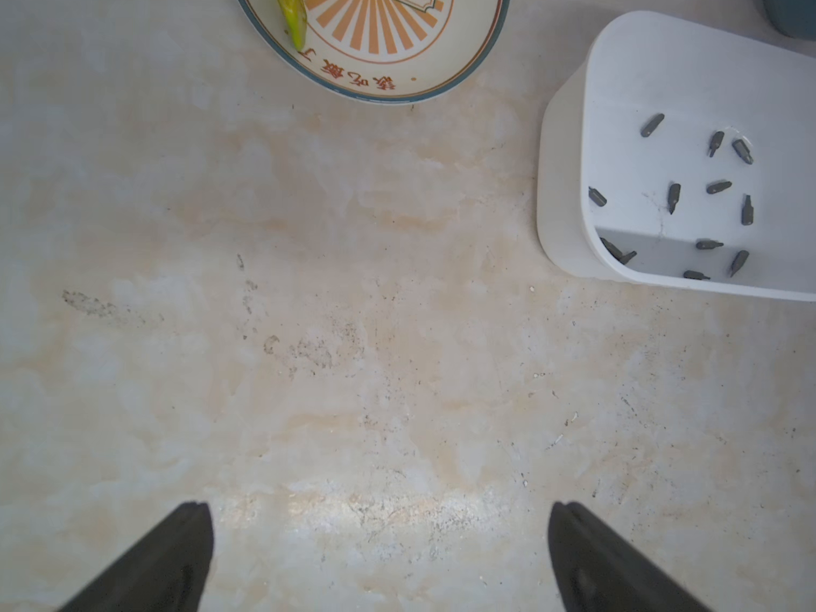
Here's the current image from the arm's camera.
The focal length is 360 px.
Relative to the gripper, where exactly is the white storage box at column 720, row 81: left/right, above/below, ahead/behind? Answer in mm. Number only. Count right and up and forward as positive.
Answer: (274, 103, 255)
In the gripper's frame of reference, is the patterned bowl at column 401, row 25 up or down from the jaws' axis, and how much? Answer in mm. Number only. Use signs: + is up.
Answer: 136
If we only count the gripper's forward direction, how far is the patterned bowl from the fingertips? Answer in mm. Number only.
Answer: 254
